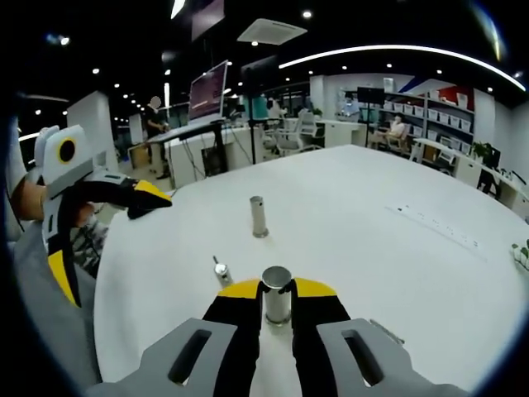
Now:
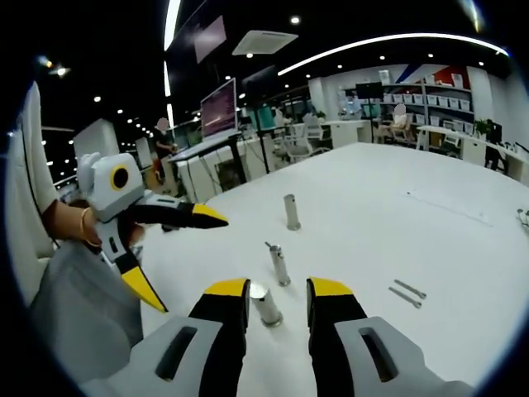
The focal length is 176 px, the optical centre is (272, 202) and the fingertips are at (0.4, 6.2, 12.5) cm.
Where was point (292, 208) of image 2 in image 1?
[259, 213]
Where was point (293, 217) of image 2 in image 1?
[259, 223]
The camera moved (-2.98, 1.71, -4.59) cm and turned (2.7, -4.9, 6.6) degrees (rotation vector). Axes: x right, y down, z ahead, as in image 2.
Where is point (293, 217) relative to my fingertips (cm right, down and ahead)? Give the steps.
Same point in image 1: (259, 223)
Lens distortion: small
Corrected for the turn = (259, 223) rotated by (-2.7, 4.9, -6.6) degrees = (277, 232)
Shift in x = 277 - 293 = -16 px
Pixels from centre = 277 - 272 = 5 px
Depth = (focal length * move right - pixels from centre * move ahead) / shift = (176 * (-2.98) - 5 * (-4.59)) / (-16) = (-524.48 - (-22.95)) / (-16) = -501.53 / (-16) = 31.3 cm
Right of the camera ~ 3.6 cm
Down from the camera ~ 2.8 cm
Offset = (right, down, depth) - fingertips = (3.6, 2.8, 31.3) - (0.4, 6.2, 12.5) = (3.2, -3.4, 18.8) cm
Between the fingers? no
